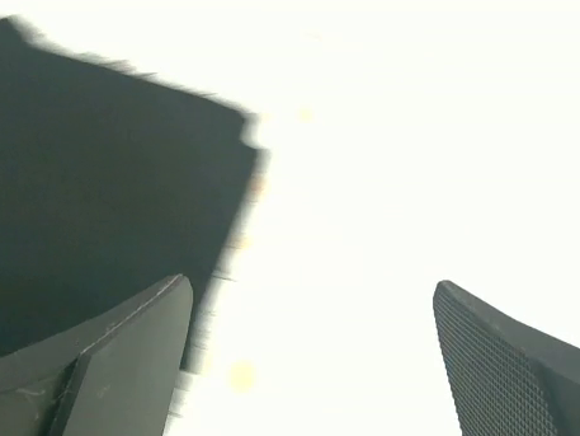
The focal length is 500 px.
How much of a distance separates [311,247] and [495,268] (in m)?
0.162

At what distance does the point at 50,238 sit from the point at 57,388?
0.282 metres

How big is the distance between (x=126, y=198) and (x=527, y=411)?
1.021 ft

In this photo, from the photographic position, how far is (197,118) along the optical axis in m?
0.374

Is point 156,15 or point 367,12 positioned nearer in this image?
point 156,15

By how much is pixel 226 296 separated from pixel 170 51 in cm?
19.1

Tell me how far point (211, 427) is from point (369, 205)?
202mm

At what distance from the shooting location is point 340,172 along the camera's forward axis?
0.397 metres

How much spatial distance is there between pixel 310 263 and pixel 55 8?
0.266 meters

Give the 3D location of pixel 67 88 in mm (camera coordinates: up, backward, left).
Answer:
(91, -356, 155)

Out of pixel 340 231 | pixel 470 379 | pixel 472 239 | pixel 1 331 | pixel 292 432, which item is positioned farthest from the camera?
pixel 472 239

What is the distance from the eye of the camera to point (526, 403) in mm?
82

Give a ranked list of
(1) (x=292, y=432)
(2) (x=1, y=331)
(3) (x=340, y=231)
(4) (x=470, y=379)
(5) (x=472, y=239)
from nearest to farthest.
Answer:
(4) (x=470, y=379), (2) (x=1, y=331), (1) (x=292, y=432), (3) (x=340, y=231), (5) (x=472, y=239)

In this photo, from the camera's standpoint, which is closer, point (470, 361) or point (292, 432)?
point (470, 361)

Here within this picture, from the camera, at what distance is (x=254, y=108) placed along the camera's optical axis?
1.285 ft

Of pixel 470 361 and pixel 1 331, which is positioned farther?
pixel 1 331

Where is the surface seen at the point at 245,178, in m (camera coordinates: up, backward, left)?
(0.029, -0.374, 0.033)

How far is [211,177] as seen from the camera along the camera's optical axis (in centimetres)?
36.7

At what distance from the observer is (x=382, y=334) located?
0.376 metres

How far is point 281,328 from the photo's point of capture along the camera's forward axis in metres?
0.360

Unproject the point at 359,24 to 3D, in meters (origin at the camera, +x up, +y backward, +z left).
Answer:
(0.166, -0.430, -0.061)

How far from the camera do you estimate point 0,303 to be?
0.318 m

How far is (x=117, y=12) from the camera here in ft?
1.260
